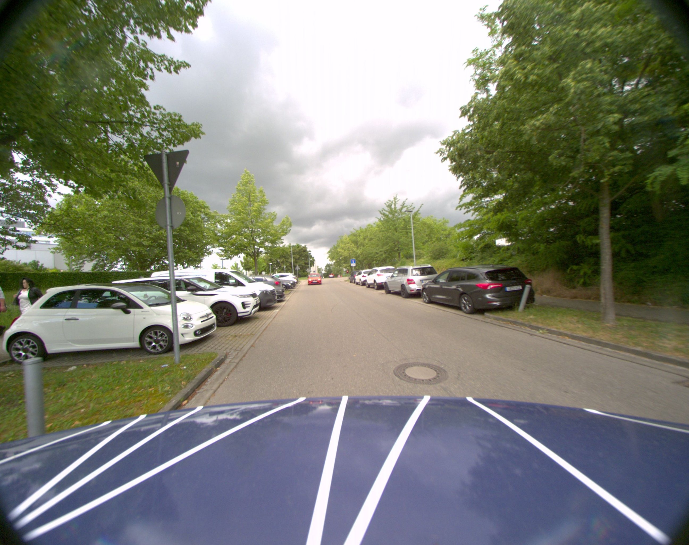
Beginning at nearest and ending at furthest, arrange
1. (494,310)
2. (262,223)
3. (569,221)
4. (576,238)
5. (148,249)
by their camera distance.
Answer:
(494,310) < (576,238) < (569,221) < (262,223) < (148,249)

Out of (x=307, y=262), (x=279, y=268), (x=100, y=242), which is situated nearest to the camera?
(x=100, y=242)

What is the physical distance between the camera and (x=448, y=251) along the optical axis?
2038 centimetres

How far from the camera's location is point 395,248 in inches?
1161

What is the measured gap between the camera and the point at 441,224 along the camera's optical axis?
71898 mm

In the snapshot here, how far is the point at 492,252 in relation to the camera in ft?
48.1

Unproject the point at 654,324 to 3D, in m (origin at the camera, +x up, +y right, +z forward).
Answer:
(-1.06, 6.59, 5.17)

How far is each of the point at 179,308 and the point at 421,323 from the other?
6507 millimetres

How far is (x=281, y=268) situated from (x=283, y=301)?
5558 cm

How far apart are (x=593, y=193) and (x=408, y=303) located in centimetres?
748

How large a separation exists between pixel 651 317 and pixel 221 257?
63.2 feet

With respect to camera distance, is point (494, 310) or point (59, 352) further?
point (494, 310)

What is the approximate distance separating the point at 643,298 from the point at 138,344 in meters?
12.3

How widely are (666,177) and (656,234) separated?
5339 mm

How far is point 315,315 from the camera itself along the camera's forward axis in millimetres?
9529

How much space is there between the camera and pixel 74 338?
469 cm

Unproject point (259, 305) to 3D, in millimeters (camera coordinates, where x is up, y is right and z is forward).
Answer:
(-1050, -3022, 8436)

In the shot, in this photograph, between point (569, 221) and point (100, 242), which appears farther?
point (100, 242)

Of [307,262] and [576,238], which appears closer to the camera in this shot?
[576,238]

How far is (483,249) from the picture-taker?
15.6 meters

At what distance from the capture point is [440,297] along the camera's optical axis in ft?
29.3

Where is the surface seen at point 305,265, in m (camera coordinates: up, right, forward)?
(2.89, -12.57, 75.87)

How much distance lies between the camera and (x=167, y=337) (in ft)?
13.2
